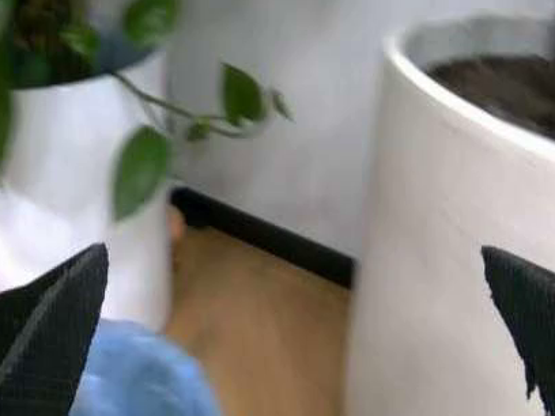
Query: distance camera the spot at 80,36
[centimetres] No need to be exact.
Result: 58 centimetres.
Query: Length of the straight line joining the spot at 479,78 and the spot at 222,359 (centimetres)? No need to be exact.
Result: 58 centimetres.
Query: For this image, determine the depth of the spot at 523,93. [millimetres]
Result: 437 millimetres.
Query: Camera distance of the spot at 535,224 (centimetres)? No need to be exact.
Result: 26 centimetres.
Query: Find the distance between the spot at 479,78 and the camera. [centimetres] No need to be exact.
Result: 46 centimetres.
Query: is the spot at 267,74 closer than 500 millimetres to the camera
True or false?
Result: False.
